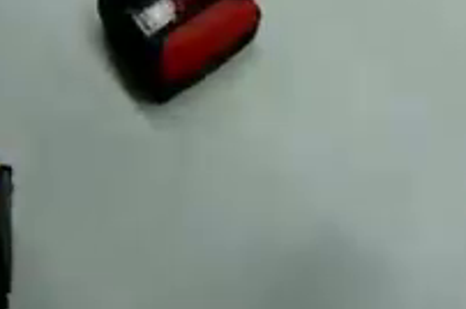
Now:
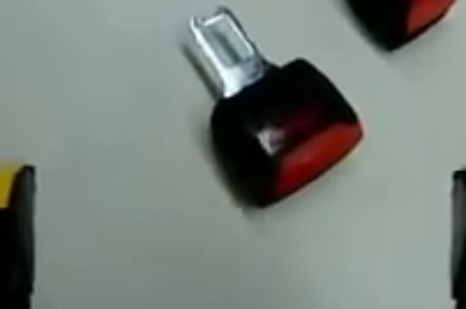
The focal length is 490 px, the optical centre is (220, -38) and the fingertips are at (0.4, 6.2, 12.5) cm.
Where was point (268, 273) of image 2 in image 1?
[172, 165]
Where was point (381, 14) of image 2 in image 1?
out of view
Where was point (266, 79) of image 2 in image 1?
out of view
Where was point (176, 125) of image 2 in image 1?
[66, 26]
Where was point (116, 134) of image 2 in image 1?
[6, 39]
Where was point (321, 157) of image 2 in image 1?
[213, 39]
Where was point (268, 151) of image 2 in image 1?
[148, 31]
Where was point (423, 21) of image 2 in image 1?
out of view
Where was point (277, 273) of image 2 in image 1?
[182, 164]
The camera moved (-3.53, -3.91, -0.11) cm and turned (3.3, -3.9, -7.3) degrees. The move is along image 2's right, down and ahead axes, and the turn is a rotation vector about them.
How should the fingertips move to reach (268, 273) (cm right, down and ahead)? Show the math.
Match in image 1: (172, 165)
Lens distortion: too large to triangulate
Estimated depth ~ 16.4 cm
Right of the camera ~ 1.9 cm
Down from the camera ~ 12.2 cm
Offset = (right, down, depth) - fingertips = (1.9, 12.2, 16.4) - (0.4, 6.2, 12.5) = (1.5, 6.0, 3.9) cm
Between the fingers? no
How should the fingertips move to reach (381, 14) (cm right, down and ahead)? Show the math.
Match in image 1: out of view, so can't triangulate
Estimated depth ~ 23.1 cm
Right of the camera ~ 7.9 cm
Down from the camera ~ 2.6 cm
Offset = (right, down, depth) - fingertips = (7.9, 2.6, 23.1) - (0.4, 6.2, 12.5) = (7.5, -3.6, 10.6) cm
Between the fingers? no
